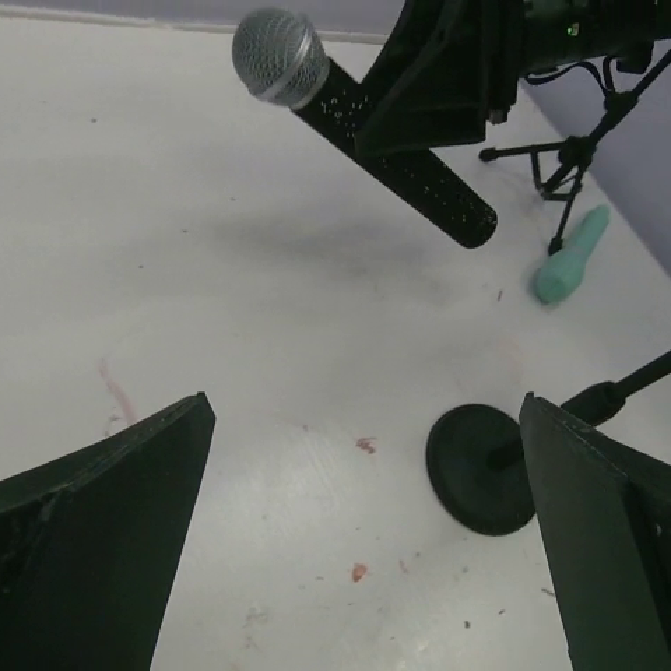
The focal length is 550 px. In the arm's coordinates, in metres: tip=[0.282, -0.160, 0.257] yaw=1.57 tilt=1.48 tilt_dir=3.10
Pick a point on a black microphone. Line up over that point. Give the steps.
Black microphone: pixel (280, 59)
Where the gripper would land: (220, 576)
Offset right in the picture ≈ -0.039 m (measured in the arm's xy plane; from this camera angle, the point appears right of the landing spot)
Offset up in the picture ≈ 0.220 m
Picture right, in the arm's axes = (cos(yaw), sin(yaw)) = (cos(1.57), sin(1.57)) = (0.001, 1.000)
Picture up, in the arm's axes = (-sin(yaw), cos(yaw)) = (-1.000, 0.001)
Move = offset right × picture right + offset up × picture up = -0.039 × (0.001, 1.000) + 0.220 × (-1.000, 0.001) = (-0.220, -0.039) m
New position = tip + move = (0.282, -0.160) + (-0.220, -0.039) = (0.062, -0.199) m
Length of the move = √((-0.220)² + (-0.039)²) = 0.223 m
Lined up before the move (within 0.02 m)? 0.223 ≥ 0.02, so no
